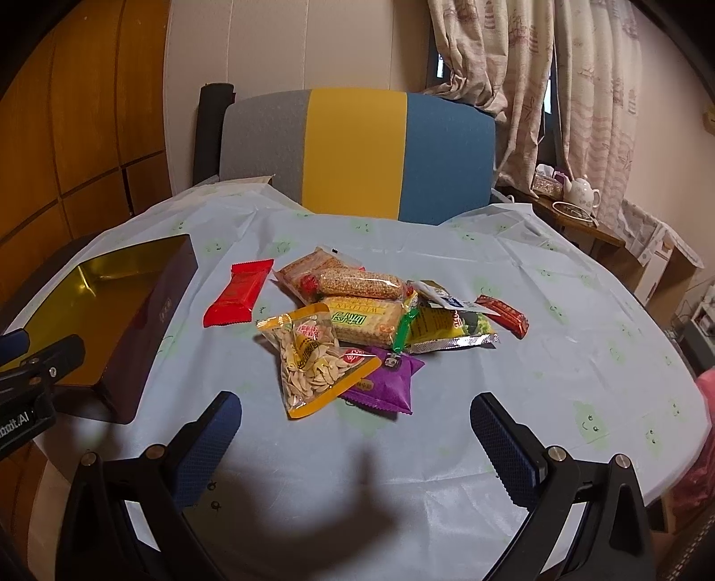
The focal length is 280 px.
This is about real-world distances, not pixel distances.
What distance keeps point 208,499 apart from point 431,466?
16.0 cm

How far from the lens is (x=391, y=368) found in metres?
0.210

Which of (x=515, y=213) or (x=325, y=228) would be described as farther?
(x=515, y=213)

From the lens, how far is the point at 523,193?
3.050 feet

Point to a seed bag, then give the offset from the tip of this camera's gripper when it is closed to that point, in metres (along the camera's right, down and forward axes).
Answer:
(313, 362), offset (-0.033, 0.003, 0.083)

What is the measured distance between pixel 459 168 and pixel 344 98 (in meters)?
0.518

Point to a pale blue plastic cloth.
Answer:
(559, 340)

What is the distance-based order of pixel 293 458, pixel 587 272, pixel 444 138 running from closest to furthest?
pixel 293 458
pixel 587 272
pixel 444 138

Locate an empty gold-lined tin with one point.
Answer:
[112,309]

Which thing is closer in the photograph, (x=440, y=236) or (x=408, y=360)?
(x=408, y=360)

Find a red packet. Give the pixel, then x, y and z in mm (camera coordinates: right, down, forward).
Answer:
(239, 293), at (-129, -21, 290)

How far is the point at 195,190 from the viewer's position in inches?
30.27

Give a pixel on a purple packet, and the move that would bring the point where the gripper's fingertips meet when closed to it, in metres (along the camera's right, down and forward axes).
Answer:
(384,380), offset (0.022, 0.016, 0.075)

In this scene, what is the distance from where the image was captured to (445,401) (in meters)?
0.219

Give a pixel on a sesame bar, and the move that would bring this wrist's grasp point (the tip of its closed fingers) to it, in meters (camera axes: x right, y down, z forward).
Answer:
[362, 285], offset (0.007, -0.064, 0.154)

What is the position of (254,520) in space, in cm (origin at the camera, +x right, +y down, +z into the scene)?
(-6.5, 13.6, 13.2)

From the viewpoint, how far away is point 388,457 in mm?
177

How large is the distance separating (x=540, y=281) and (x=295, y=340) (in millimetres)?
422

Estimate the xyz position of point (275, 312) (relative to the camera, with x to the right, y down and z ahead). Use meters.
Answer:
(-0.087, 0.000, 0.292)

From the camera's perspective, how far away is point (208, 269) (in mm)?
354

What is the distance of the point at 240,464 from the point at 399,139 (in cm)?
105.3

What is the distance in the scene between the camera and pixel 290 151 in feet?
2.958

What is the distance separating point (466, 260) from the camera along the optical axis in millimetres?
426
